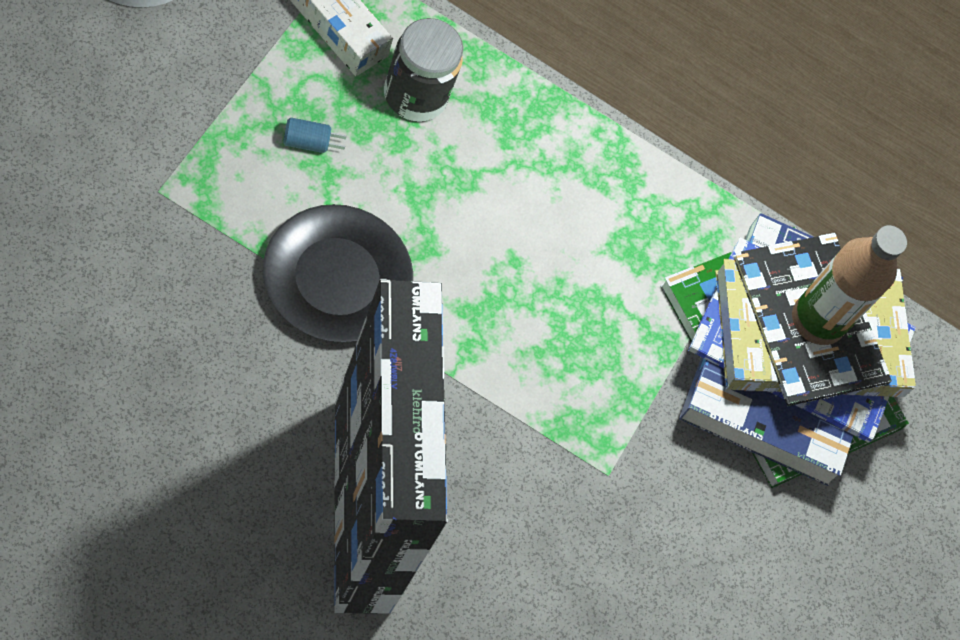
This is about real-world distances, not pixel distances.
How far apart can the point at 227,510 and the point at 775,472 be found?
1.847 ft

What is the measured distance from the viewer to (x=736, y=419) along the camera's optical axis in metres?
1.893

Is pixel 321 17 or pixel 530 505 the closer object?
pixel 530 505

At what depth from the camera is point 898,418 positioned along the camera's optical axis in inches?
77.59

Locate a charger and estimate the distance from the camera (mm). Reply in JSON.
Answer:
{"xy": [310, 135], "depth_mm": 1961}

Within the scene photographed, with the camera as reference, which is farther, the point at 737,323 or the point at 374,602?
the point at 737,323

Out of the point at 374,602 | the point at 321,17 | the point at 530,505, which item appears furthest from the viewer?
the point at 321,17

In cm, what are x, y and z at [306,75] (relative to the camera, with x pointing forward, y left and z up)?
(201.5, 18.9, 26.6)

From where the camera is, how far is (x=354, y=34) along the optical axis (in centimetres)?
200.1

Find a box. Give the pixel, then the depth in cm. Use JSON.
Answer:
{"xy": [390, 448], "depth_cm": 154.1}

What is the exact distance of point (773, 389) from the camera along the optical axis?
1.896m

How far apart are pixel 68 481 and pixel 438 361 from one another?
432 mm

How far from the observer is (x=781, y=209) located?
3108 millimetres

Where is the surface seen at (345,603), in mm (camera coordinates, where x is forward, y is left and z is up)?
(1755, 127, -268)

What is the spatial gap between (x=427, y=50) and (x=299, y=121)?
6.18 inches

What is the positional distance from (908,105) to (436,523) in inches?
77.37

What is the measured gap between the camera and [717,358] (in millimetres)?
1904

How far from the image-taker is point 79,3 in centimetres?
199.5

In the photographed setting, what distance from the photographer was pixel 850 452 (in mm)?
1965
